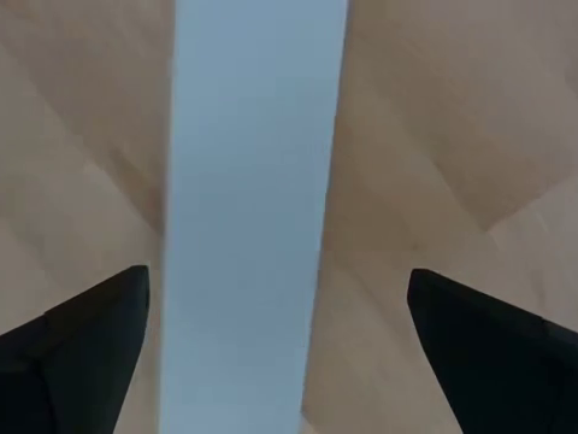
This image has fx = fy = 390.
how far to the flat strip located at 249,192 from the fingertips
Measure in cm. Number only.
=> 3.2
